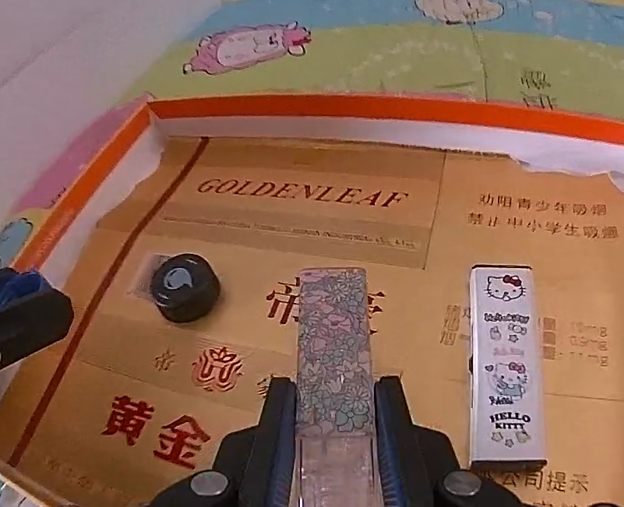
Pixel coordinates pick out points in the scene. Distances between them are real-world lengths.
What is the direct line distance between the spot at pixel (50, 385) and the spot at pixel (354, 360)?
6.0 inches

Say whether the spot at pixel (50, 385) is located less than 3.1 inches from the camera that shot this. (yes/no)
no

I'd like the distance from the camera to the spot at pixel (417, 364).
6.7 inches

